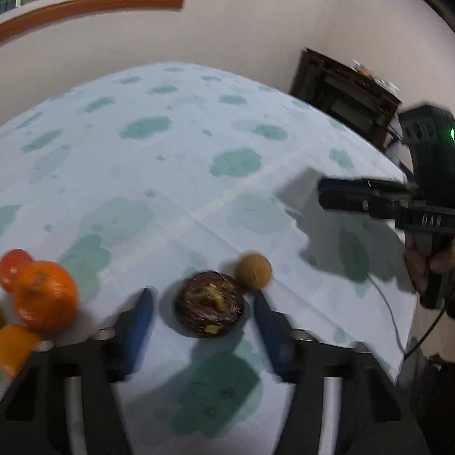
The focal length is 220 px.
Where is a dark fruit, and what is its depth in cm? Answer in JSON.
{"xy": [209, 308], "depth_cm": 10.4}
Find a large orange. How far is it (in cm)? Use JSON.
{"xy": [46, 296], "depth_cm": 8.7}
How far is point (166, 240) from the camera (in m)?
0.15
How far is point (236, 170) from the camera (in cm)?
20.2
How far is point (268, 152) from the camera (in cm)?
23.1
